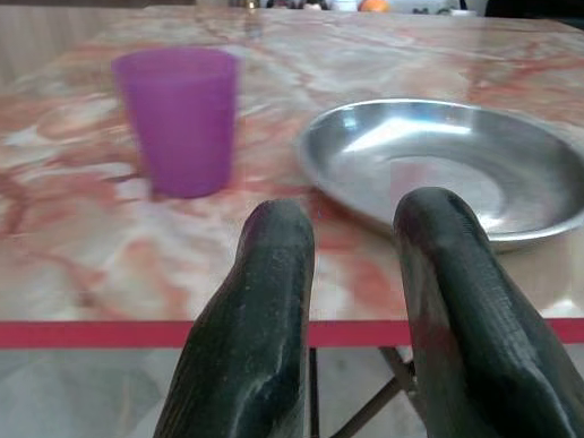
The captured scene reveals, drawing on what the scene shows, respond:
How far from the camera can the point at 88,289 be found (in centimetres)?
23.7

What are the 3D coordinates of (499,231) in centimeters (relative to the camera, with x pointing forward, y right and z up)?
(26.6, 12.4, -0.8)

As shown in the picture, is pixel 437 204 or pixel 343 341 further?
pixel 343 341

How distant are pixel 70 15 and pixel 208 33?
0.524 meters

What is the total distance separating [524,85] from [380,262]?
405mm

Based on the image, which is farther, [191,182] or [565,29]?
[565,29]

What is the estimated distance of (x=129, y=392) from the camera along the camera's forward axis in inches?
40.54

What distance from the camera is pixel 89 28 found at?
107.4 centimetres

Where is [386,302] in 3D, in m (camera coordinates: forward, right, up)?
(0.227, 0.047, -0.042)

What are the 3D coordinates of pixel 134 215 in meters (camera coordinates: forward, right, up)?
(0.291, -0.097, 0.002)

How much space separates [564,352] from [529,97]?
0.510 m

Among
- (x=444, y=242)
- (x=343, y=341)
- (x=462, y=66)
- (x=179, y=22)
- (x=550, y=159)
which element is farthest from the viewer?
(x=179, y=22)

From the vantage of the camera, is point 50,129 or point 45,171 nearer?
point 45,171

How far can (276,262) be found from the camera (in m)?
0.075

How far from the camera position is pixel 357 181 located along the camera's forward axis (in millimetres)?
316

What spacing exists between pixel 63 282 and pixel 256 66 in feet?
1.333

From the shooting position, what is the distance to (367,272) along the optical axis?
0.245 meters

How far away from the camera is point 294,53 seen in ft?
2.053

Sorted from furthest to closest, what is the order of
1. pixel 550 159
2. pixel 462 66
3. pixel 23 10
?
pixel 23 10 → pixel 462 66 → pixel 550 159

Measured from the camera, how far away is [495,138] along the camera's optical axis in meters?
0.343

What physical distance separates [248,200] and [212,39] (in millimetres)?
482

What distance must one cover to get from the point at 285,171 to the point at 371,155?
0.067 metres

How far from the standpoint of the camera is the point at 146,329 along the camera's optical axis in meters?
0.222
